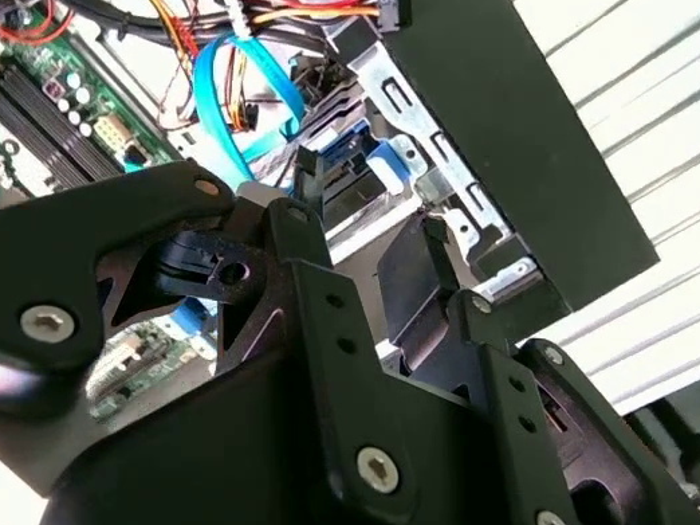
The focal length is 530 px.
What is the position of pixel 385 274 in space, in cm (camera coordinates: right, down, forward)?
(1.0, 0.3, 15.6)

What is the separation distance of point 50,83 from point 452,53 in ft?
0.86

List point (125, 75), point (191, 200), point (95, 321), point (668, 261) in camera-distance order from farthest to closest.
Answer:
point (668, 261) → point (125, 75) → point (191, 200) → point (95, 321)

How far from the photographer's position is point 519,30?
15.5cm

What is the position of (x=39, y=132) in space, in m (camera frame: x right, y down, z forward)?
(-0.194, -0.081, 0.321)

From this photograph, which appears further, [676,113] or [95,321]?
[676,113]

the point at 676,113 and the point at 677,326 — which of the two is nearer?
the point at 676,113

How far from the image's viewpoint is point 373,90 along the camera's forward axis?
169 mm

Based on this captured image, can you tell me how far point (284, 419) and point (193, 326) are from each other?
15.9 centimetres

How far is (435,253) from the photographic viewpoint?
14.1 cm

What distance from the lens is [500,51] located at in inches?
6.23

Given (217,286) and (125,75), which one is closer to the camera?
(217,286)

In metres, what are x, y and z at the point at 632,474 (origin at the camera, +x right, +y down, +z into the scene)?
(0.050, 0.038, 0.096)

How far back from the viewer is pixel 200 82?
0.539 ft

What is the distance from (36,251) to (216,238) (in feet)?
0.12

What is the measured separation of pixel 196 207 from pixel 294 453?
51 mm

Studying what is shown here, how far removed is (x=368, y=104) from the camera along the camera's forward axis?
0.674ft

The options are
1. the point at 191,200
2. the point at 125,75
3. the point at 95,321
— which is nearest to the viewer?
the point at 95,321

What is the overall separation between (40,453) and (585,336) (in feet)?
1.37

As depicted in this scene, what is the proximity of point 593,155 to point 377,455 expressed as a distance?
144mm

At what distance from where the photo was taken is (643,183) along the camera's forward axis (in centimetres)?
35.8

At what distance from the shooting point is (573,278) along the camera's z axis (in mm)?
195

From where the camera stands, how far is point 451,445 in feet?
0.28
